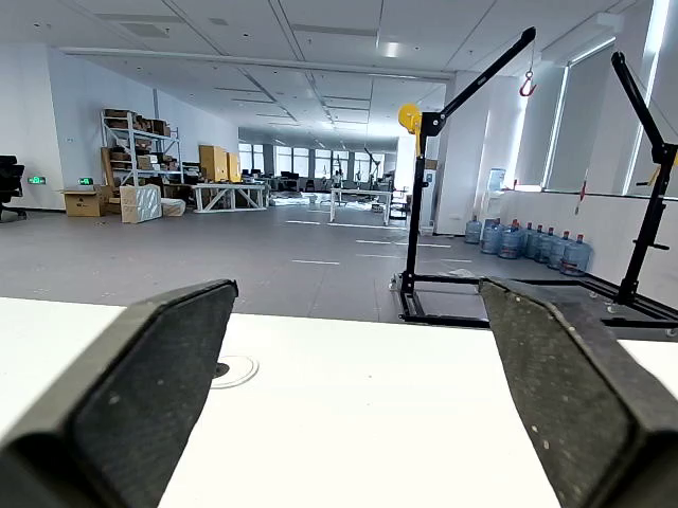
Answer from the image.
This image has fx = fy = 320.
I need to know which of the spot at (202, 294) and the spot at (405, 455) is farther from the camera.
spot at (405, 455)
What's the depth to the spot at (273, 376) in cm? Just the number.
31.4
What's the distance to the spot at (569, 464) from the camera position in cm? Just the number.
6.3
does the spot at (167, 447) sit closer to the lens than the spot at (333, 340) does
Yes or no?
yes
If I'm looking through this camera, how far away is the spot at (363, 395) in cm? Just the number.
29.6
